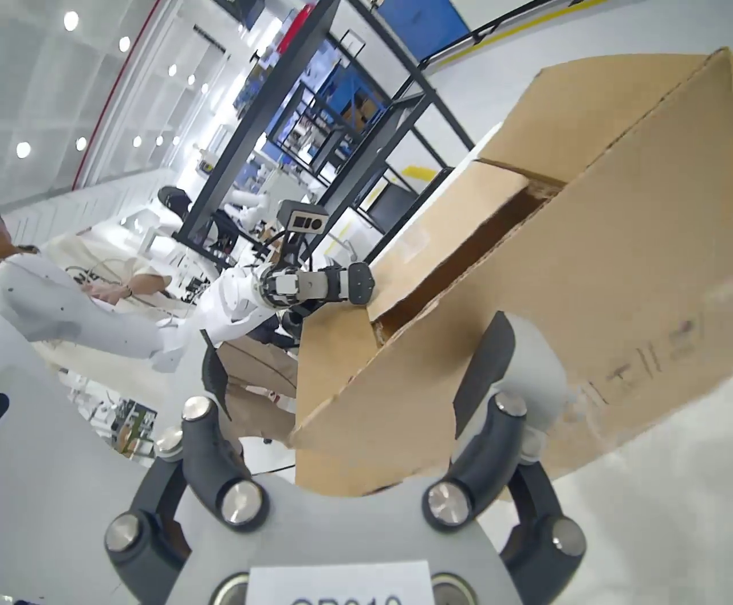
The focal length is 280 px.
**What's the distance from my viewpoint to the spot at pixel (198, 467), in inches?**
About 2.6 in.

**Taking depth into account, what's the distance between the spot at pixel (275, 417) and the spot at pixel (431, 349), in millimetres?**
About 1114 mm.

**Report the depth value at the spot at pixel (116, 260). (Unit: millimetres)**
About 863 mm.

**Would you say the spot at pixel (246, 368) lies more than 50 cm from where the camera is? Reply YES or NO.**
YES.

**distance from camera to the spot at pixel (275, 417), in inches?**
About 43.1 in.

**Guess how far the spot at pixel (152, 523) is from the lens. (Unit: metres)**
About 0.063 m.

